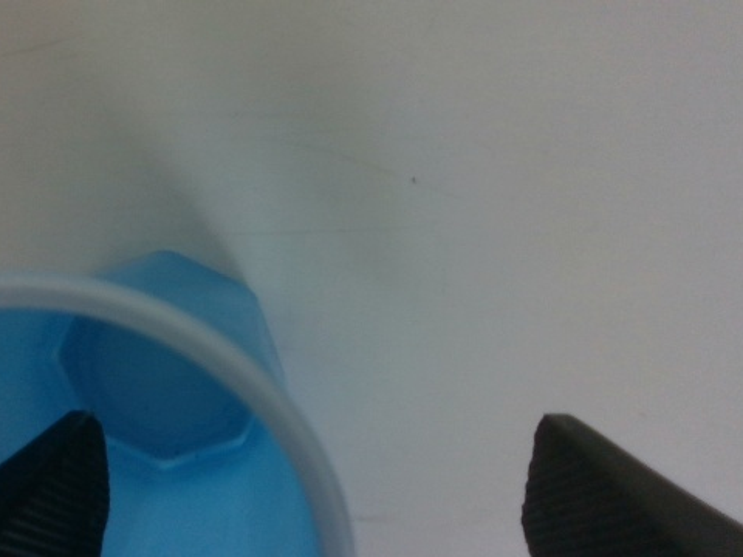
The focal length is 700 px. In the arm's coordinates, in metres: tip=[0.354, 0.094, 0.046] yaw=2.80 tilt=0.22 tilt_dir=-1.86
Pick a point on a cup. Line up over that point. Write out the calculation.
Cup: pixel (157, 395)
Spot straight below the gripper: (308, 414)
Error right in the picture ≈ -0.032 m
Error up in the picture ≈ 0.004 m
Picture right, in the arm's axes = (cos(yaw), sin(yaw)) = (cos(2.80), sin(2.80)) = (-0.942, 0.335)
Picture up, in the arm's axes = (-sin(yaw), cos(yaw)) = (-0.335, -0.942)
Move = error right * picture right + error up * picture up = -0.032 * (-0.942, 0.335) + 0.004 * (-0.335, -0.942) = (0.029, -0.014) m
Target = tip + move = (0.354, 0.094) + (0.029, -0.014) = (0.383, 0.080) m
Distance to move = sqrt(0.029^2 + (-0.014)^2) = 0.032 m
Lined up before moving (within 0.02 m)? 0.032 >= 0.02, so no
